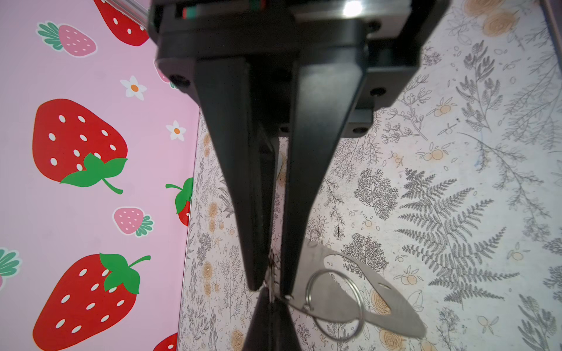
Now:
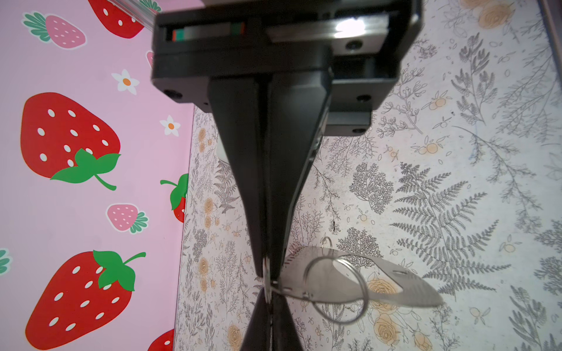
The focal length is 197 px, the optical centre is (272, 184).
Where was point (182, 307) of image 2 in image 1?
[186, 311]
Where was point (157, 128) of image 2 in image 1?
[163, 133]
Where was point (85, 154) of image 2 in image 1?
[94, 158]
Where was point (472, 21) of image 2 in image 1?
[477, 29]
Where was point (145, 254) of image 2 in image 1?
[150, 257]
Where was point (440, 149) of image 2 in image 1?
[445, 156]
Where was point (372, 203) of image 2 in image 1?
[377, 209]
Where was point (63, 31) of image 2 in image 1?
[75, 40]
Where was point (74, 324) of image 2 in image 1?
[80, 326]
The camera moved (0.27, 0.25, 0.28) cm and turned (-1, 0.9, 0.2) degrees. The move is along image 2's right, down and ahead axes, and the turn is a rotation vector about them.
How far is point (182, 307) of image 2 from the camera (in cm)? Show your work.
Match in image 1: (186, 311)
Lens distortion: small, but non-square pixels can throw off triangulation
Depth by eye ≈ 54.1 cm
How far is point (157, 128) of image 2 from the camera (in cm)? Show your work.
Match in image 1: (163, 133)
Lens distortion: small
Corrected for the turn = (163, 133) rotated by (1, -0.9, -0.2) degrees = (158, 129)
Disparity in x = 158 − 157 = 1 px, too small to triangulate
Depth by eye ≈ 59.8 cm
